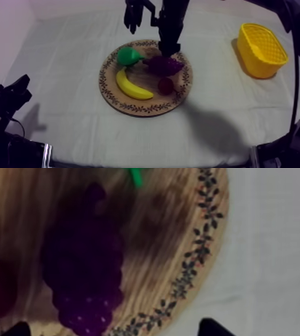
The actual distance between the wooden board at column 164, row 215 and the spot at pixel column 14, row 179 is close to five inches.
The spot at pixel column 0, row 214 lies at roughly eight inches from the camera.
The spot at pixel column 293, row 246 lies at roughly twelve inches from the camera.
